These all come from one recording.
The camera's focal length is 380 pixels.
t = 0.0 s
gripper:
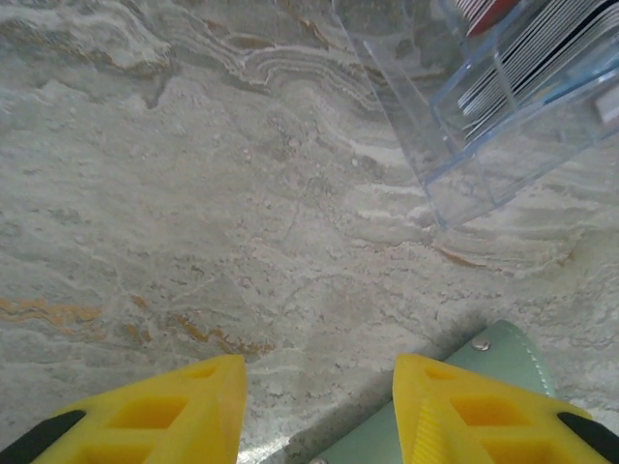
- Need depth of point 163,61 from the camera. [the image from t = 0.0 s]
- I'd say 4.9 inches.
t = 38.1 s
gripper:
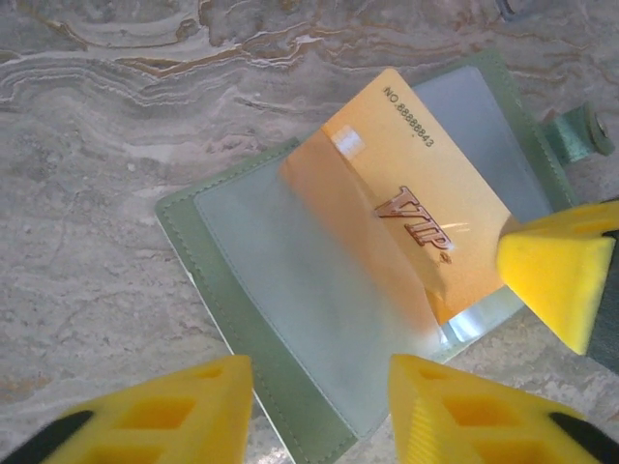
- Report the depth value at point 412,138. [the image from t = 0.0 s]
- It's about 6.1 inches away.
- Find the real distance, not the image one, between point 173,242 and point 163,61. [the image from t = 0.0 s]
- About 2.4 inches.
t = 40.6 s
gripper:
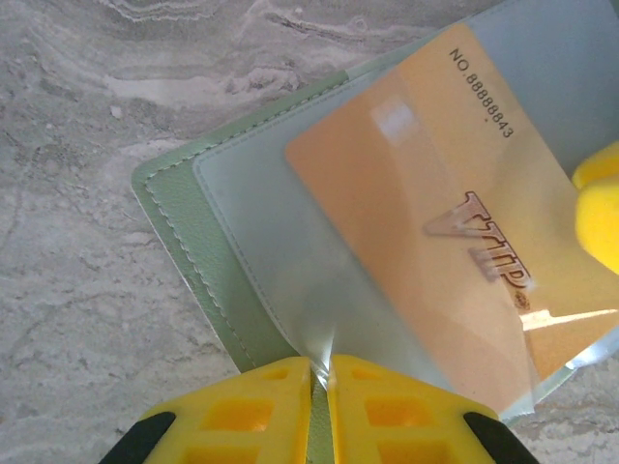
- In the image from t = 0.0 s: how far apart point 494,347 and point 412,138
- They're about 3.4 inches apart.
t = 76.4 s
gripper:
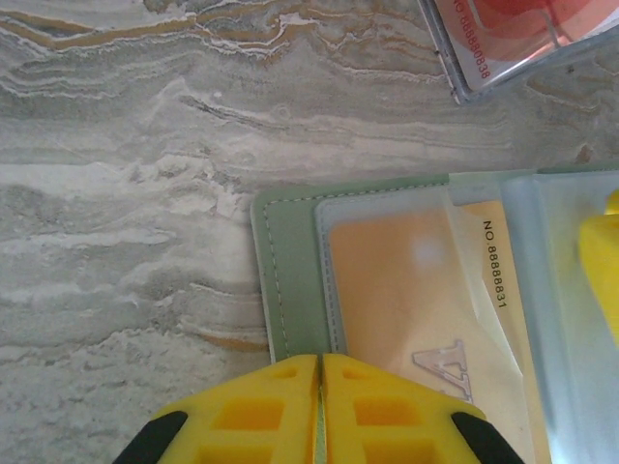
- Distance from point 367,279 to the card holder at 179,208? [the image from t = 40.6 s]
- Around 1.9 inches.
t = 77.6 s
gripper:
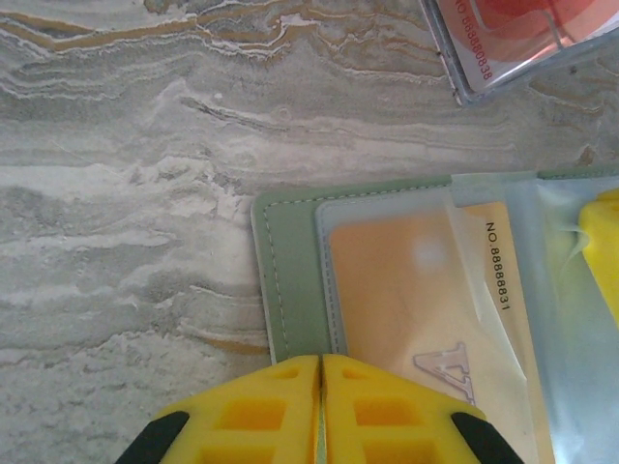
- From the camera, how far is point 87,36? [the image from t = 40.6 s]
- Close to 3.5 inches.
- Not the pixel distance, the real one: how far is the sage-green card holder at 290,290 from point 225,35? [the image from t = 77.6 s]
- My estimate is 2.6 inches.
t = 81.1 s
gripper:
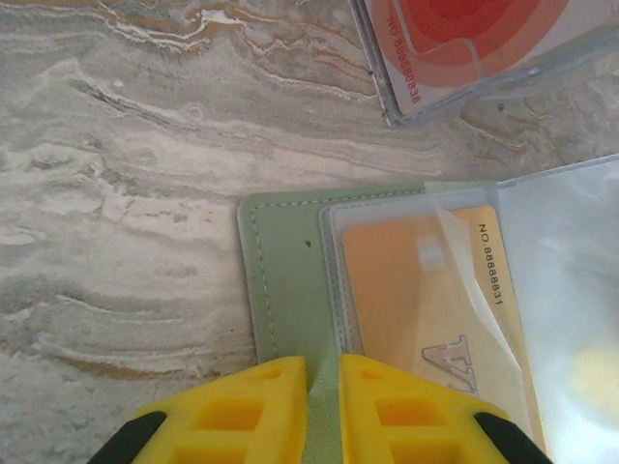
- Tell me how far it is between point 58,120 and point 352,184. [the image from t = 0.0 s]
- 3.9 inches or so.
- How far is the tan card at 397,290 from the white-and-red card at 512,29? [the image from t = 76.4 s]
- About 3.2 inches apart.
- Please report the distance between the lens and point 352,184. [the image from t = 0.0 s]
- Roughly 5.6 inches.
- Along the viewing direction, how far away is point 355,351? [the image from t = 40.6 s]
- 3.7 inches from the camera.
